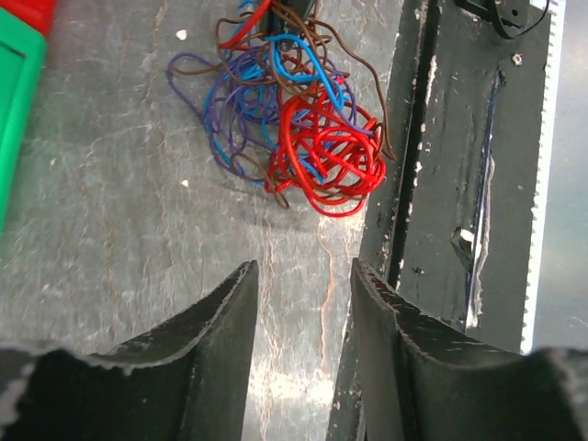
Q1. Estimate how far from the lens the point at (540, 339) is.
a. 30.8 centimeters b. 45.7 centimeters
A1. a

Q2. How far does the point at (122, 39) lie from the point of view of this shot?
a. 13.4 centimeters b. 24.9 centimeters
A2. b

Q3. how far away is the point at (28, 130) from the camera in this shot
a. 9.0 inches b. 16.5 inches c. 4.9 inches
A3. a

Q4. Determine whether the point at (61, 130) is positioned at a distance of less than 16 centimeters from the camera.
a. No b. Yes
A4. a

